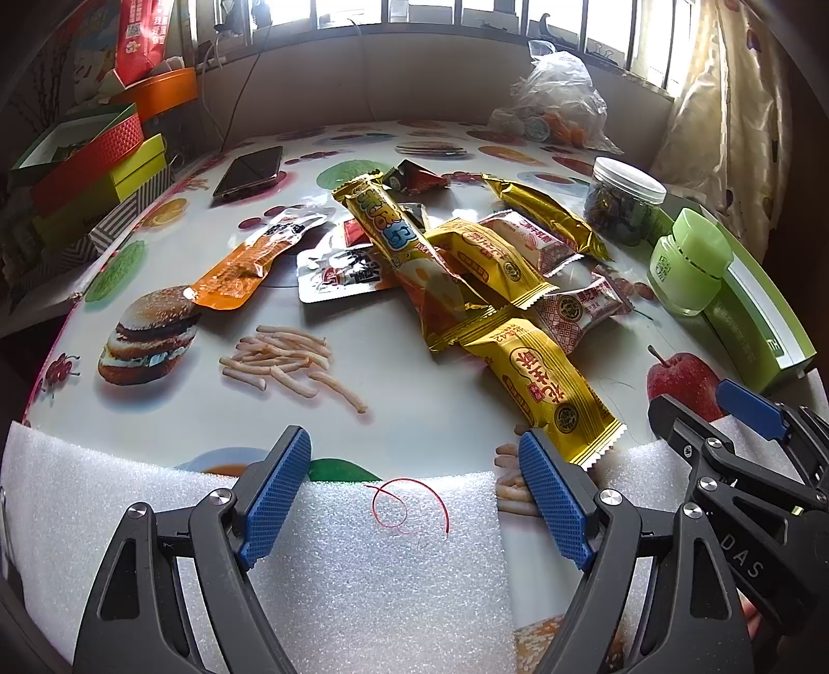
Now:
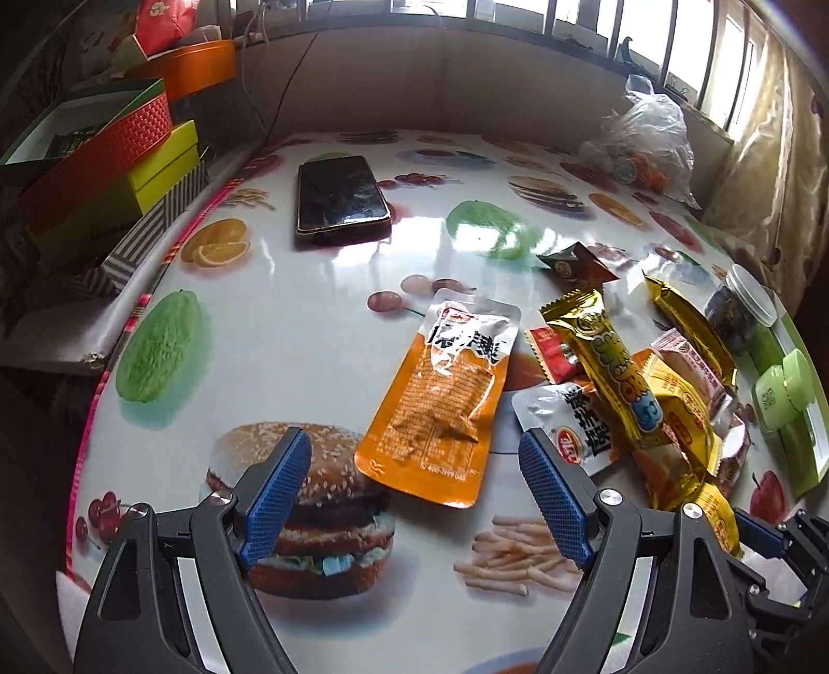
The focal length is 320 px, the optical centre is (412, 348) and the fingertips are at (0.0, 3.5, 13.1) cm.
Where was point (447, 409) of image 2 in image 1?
[249, 261]
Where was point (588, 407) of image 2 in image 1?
[364, 254]
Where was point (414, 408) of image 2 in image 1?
[231, 265]
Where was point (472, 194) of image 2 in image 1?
[355, 156]
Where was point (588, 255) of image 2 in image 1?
[416, 168]
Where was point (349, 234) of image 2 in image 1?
[247, 192]
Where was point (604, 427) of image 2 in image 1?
[374, 265]
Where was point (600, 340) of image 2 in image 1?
[362, 194]
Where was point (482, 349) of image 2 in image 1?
[293, 232]
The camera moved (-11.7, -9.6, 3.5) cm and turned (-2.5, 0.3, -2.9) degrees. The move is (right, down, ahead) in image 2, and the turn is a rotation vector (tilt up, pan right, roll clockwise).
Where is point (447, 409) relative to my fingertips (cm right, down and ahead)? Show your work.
Same point in image 1: (249, 261)
Lens distortion: too large to triangulate
Depth by eye ~ 14.1 cm
Right of the camera = (x - centre x) * depth / focal length = (447 - 412) * 14.1 / 320 = 1.5 cm
Down from the camera = (y - centre y) * depth / focal length = (409 - 348) * 14.1 / 320 = 2.7 cm
From the fingertips = (right, down, depth) - fingertips = (1.5, 2.7, 14.1) - (0.0, 3.5, 13.1) = (1.5, -0.8, 1.0) cm
If I closed now, would that point be between the fingertips? maybe
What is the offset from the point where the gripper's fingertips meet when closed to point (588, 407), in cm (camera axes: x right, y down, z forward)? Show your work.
Same point in image 1: (364, 254)
Lens distortion: too large to triangulate
Depth by eye ~ 14.5 cm
Right of the camera ~ 9.1 cm
Down from the camera ~ 3.0 cm
From the fingertips = (right, down, depth) - fingertips = (9.1, 3.0, 14.5) - (0.0, 3.5, 13.1) = (9.1, -0.5, 1.4) cm
If I closed now, would that point be between the fingertips? no
